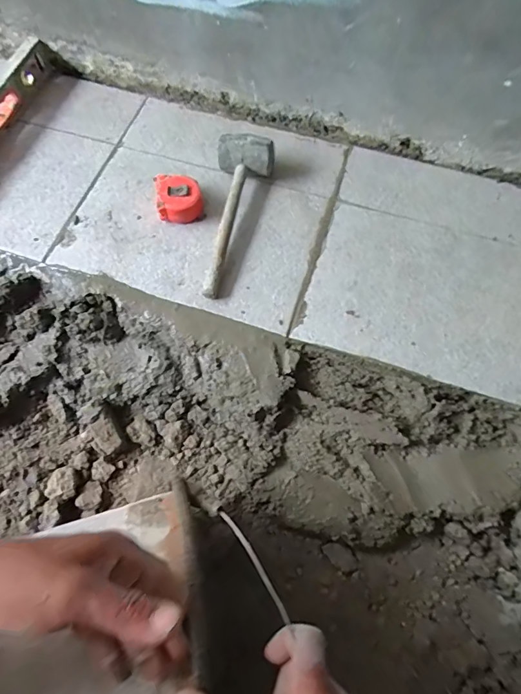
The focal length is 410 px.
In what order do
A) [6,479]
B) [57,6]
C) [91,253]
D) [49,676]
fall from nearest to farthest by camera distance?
1. [49,676]
2. [6,479]
3. [91,253]
4. [57,6]

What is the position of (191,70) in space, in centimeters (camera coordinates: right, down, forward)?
(-12.4, -50.1, 74.0)

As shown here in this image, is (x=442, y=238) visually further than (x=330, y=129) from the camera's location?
No

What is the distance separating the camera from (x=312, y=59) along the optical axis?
64.0cm

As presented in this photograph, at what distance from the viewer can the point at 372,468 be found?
0.565 metres

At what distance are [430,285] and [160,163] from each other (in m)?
0.518

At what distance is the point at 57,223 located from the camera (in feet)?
2.240

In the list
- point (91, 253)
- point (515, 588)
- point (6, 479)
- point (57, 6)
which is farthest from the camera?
point (57, 6)

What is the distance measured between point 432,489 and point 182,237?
536 mm

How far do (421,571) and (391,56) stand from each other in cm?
74.0

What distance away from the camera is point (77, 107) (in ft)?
2.604

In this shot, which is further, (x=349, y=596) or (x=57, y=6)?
(x=57, y=6)

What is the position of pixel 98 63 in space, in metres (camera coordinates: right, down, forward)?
(-0.311, -0.545, 0.785)

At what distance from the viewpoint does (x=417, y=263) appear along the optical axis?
65.3 centimetres

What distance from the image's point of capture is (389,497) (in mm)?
547

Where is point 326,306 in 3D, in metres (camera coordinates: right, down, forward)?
(0.100, -0.061, 0.621)

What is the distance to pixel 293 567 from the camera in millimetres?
550

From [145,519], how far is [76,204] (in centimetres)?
54.8

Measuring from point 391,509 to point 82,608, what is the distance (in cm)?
42.1

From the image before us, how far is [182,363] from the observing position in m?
0.615

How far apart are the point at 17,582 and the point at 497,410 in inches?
23.23

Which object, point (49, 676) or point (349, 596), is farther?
point (349, 596)

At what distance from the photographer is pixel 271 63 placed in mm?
676
